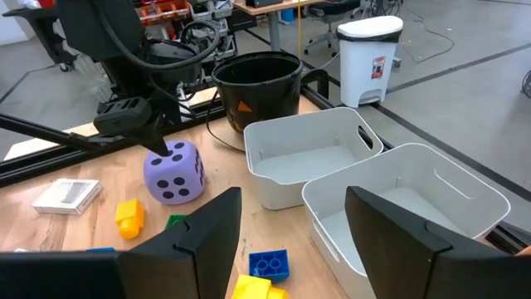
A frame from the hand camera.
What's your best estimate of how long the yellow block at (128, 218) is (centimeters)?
I'd put the yellow block at (128, 218) at 5.8 centimeters.
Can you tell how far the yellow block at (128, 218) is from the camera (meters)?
0.396 meters.
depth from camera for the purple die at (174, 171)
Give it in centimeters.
About 40.2 centimeters.
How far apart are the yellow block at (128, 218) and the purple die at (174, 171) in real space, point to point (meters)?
Roughly 0.097 meters.
